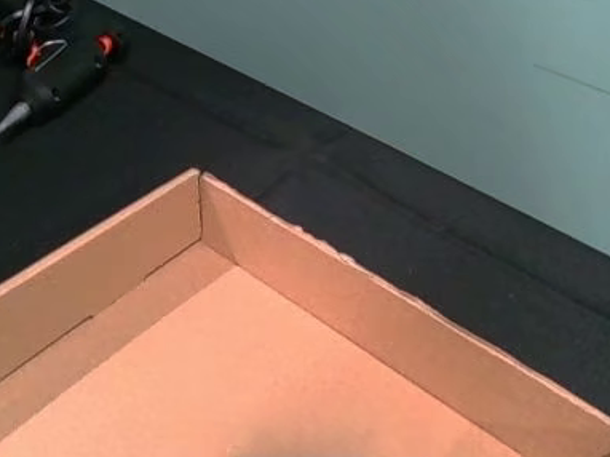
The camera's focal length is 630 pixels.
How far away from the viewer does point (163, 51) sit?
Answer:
42.8 centimeters
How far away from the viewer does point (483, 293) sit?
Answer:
29.8 centimeters
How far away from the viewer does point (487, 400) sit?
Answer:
23.3 centimeters
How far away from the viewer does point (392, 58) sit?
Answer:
67.7 centimeters
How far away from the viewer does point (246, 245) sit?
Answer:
27.8 centimeters
